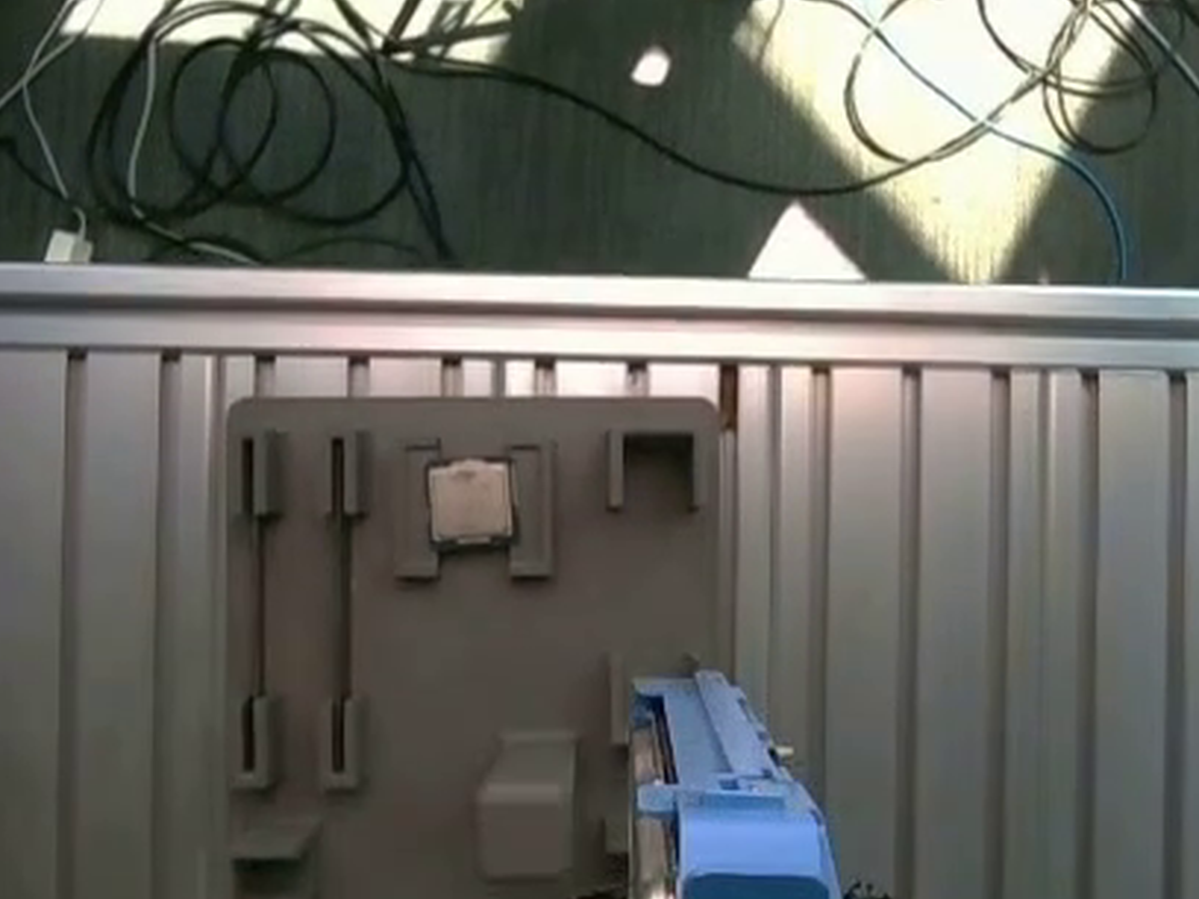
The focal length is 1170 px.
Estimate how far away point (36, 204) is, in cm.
132.3
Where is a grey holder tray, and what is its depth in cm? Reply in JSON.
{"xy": [459, 571], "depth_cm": 48.9}
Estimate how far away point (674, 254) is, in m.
1.34
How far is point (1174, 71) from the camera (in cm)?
135.3
